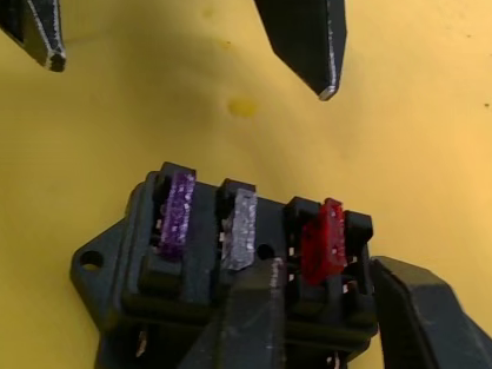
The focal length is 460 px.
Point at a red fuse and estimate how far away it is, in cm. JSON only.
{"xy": [323, 239], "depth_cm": 11.3}
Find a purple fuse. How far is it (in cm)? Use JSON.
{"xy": [175, 210], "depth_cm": 10.8}
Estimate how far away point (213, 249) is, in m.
0.114
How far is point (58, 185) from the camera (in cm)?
12.3
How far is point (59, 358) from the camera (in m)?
0.102
